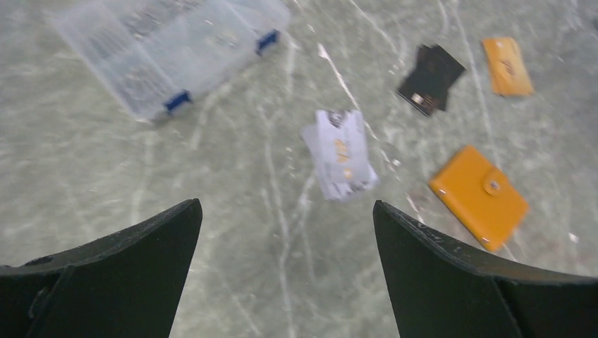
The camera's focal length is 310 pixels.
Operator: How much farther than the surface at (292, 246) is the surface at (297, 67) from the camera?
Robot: by 5.5 centimeters
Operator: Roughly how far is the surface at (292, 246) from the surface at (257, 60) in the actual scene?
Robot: ~22.0 centimeters
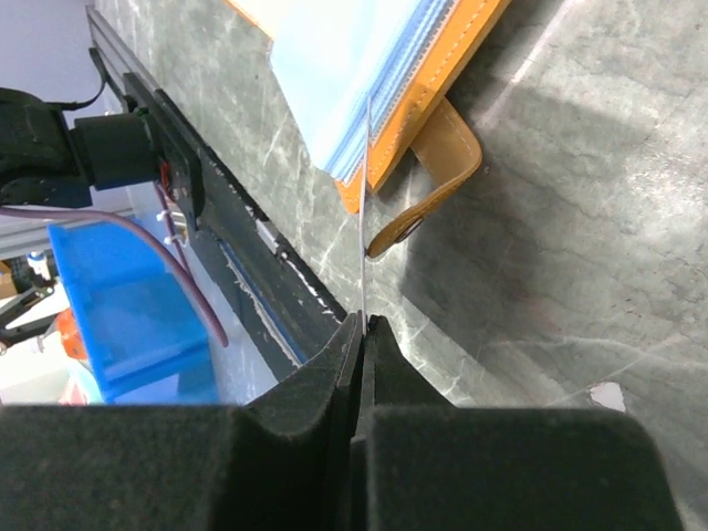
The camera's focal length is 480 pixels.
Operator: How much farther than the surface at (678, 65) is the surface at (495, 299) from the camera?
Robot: by 6.0 centimeters
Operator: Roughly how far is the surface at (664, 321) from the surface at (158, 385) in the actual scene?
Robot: ~52.6 centimeters
